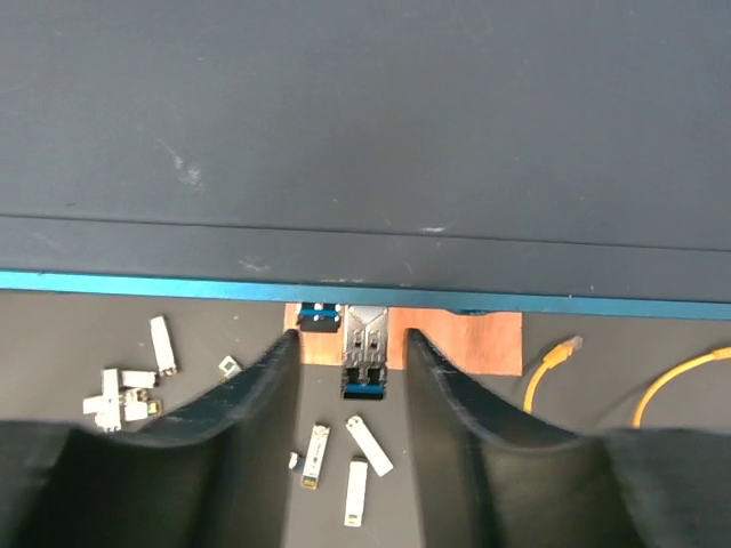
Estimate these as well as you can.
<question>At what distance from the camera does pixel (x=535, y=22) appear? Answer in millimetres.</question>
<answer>141 mm, roughly.</answer>
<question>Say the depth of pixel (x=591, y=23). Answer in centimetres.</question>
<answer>About 14.2 cm.</answer>
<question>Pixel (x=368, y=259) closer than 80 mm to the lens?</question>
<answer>No</answer>
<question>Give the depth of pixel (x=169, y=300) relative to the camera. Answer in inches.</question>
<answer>About 16.9 in from the camera.</answer>
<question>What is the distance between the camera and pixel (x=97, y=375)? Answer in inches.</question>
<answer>The camera is 16.4 in from pixel (x=97, y=375).</answer>
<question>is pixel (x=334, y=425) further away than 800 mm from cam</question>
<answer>No</answer>
